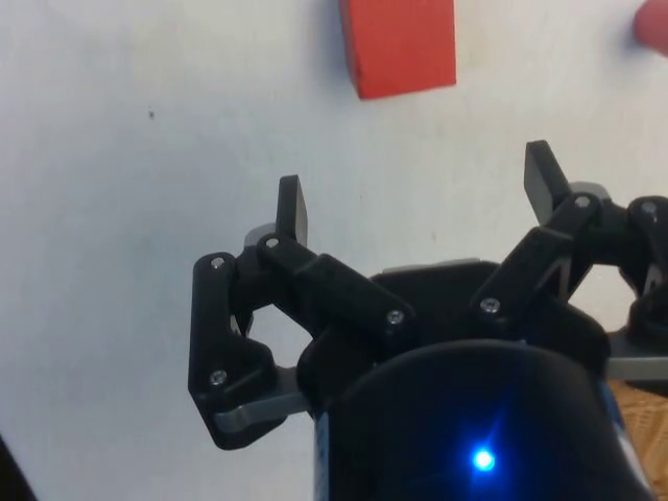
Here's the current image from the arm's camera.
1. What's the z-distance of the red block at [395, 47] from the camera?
about 29.6 cm
